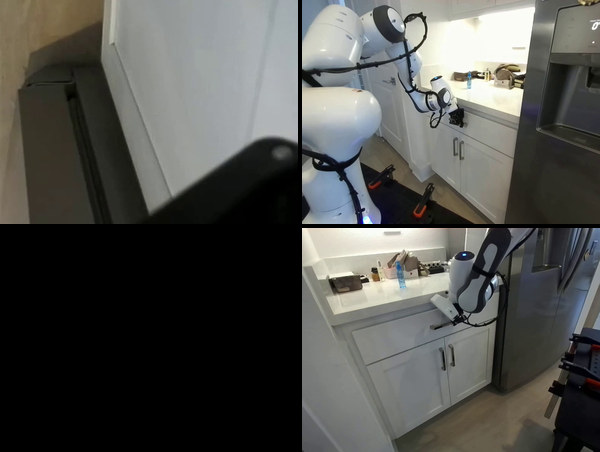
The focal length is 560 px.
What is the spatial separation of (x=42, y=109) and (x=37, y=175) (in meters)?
0.15

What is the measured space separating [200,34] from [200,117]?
0.06 metres

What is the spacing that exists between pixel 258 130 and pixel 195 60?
0.13m

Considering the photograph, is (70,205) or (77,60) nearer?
(70,205)

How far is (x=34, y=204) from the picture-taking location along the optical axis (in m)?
0.70

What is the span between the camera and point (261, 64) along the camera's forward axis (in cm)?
31.1

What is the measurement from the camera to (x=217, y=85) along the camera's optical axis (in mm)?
391

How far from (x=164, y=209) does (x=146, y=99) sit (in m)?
0.51

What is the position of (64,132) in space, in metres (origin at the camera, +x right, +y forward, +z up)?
(-0.109, 0.813, -0.025)

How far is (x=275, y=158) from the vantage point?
11.5 centimetres

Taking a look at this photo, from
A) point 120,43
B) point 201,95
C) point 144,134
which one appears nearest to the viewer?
point 201,95

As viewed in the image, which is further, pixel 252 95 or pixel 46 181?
pixel 46 181

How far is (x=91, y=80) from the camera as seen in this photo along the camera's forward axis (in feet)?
3.02

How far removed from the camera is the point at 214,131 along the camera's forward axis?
1.324 feet

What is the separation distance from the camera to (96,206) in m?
0.69

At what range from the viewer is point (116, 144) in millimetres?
771

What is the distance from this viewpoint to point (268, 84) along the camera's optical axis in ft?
1.00

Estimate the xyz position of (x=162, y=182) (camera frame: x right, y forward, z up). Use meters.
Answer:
(0.014, 0.558, -0.067)

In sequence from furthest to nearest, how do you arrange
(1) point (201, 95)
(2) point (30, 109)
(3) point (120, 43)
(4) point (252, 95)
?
(2) point (30, 109) > (3) point (120, 43) > (1) point (201, 95) > (4) point (252, 95)

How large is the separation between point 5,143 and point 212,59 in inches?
28.15

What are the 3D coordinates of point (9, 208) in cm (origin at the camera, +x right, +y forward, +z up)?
(-24.2, 112.8, -17.0)

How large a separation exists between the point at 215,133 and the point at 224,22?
8.1 cm

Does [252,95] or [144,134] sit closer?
[252,95]
